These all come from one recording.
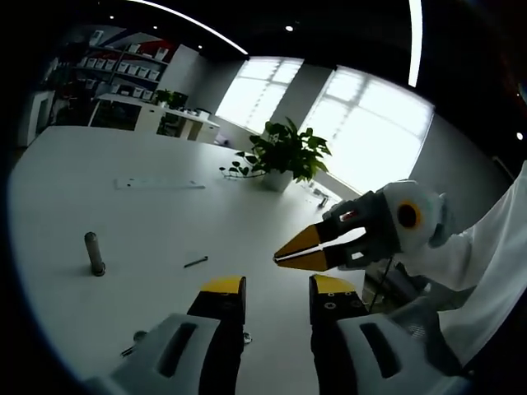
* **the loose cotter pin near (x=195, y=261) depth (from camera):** 0.27 m
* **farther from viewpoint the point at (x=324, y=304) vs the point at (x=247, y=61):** the point at (x=247, y=61)
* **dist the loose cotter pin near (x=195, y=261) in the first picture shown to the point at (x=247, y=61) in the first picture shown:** 4.65 m
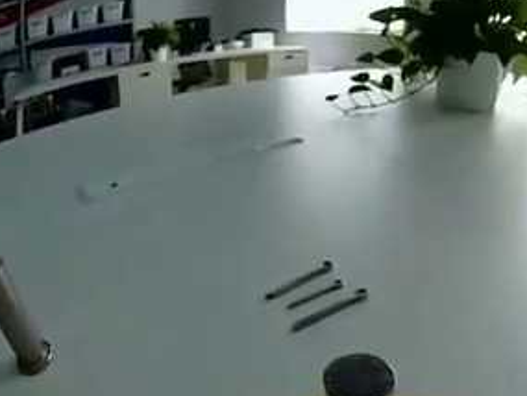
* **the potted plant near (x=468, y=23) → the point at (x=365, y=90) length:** 0.25 m
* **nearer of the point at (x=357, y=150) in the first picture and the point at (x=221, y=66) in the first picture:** the point at (x=357, y=150) in the first picture
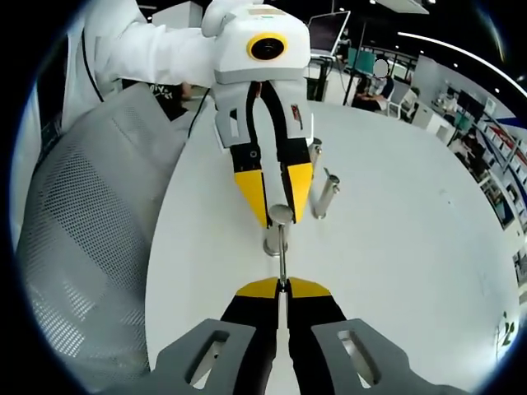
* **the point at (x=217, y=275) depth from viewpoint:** 0.16 m
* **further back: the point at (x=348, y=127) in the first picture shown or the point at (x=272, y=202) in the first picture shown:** the point at (x=348, y=127) in the first picture shown
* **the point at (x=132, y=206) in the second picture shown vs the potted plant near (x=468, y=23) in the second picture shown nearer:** the point at (x=132, y=206) in the second picture shown
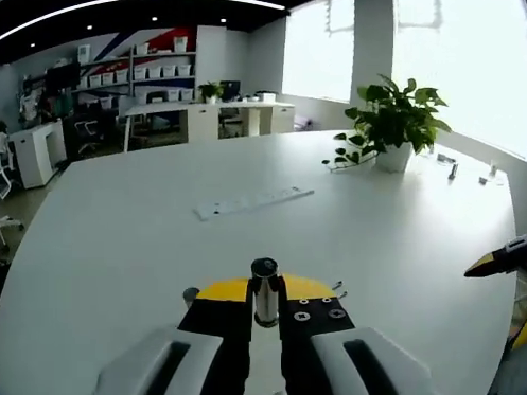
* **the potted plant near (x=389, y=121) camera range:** 0.65 m
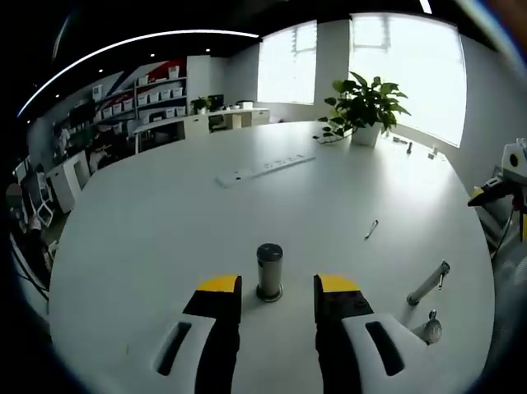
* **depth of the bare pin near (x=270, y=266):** 0.12 m
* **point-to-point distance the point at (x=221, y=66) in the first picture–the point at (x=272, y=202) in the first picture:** 5.05 m
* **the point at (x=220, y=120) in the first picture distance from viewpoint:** 3.56 m
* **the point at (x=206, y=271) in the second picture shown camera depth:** 0.26 m
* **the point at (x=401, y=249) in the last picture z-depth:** 0.20 m
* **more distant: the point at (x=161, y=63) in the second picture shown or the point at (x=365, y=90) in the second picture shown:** the point at (x=161, y=63) in the second picture shown
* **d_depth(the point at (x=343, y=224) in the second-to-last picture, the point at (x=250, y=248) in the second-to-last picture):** 0.07 m
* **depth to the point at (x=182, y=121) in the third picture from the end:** 0.79 m
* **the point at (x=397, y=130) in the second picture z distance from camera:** 0.56 m
